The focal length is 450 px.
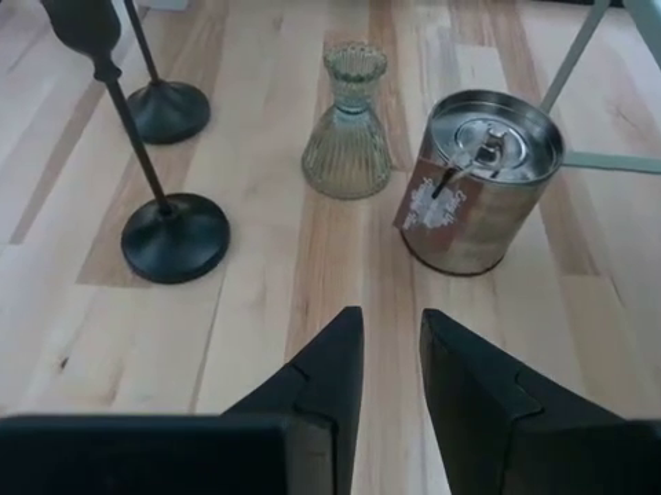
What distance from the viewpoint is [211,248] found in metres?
0.29

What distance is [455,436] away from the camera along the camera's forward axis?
7.8 cm

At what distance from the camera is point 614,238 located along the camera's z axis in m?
0.31

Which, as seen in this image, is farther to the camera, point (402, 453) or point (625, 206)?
point (625, 206)

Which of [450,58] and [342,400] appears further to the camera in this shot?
[450,58]

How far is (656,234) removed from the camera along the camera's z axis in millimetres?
316

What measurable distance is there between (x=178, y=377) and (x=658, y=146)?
1.369ft

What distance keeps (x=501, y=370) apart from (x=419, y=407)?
0.19 metres

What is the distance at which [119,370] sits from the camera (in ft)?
0.82

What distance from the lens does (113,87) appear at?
7.92 inches

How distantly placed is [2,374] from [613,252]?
1.271 feet

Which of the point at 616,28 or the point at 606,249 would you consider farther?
the point at 616,28

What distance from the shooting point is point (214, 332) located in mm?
265

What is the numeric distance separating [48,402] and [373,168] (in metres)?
0.24

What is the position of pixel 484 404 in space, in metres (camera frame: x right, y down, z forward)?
(0.023, 0.023, 0.065)

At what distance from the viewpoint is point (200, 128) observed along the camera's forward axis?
360 mm

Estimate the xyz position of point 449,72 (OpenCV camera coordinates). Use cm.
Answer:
(11.4, -16.7, 42.1)
